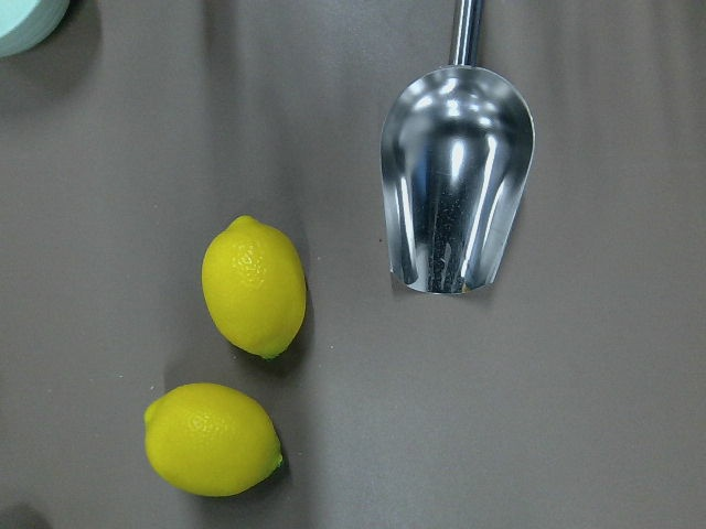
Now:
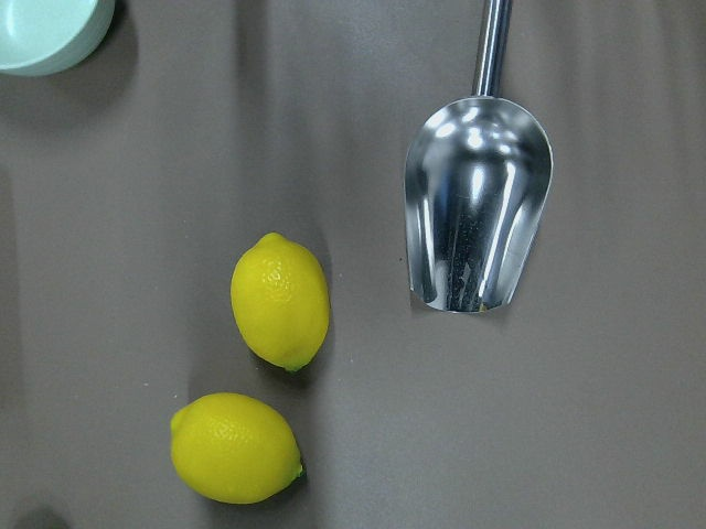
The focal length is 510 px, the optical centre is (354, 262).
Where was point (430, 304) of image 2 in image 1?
[412, 286]
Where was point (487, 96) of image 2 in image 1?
[464, 65]
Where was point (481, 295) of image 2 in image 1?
[463, 276]
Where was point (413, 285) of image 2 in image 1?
[393, 267]
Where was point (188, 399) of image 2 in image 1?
[164, 390]
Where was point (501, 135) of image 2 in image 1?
[480, 106]
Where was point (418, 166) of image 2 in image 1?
[395, 143]
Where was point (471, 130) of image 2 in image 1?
[449, 103]
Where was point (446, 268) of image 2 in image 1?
[427, 248]
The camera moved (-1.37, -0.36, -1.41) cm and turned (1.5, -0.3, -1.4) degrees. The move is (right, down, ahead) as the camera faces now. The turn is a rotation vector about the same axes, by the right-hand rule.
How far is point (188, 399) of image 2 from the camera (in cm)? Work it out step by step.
In image 1: (164, 390)
Lens distortion: small
Corrected for the turn = (164, 390) rotated by (-1.5, 0.3, 1.4) degrees = (163, 399)
Shift in x = 163 - 188 = -25 px
Pixels from centre = 163 - 354 = -191 px
Depth = (focal length · move right - pixels from centre · move ahead) / shift = (510 · (-1.37) - (-191) · (-1.41)) / (-25) = (-698.7 - 269.31) / (-25) = -968.01 / (-25) = 38.7 cm
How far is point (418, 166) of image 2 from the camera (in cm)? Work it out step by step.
In image 1: (395, 143)
Lens distortion: small
Corrected for the turn = (395, 143) rotated by (-1.5, 0.3, 1.4) degrees = (400, 158)
Shift in x = 400 - 418 = -18 px
Pixels from centre = 400 - 354 = 46 px
Depth = (focal length · move right - pixels from centre · move ahead) / shift = (510 · (-1.37) - 46 · (-1.41)) / (-18) = (-698.7 - (-64.86)) / (-18) = -633.84 / (-18) = 35.2 cm
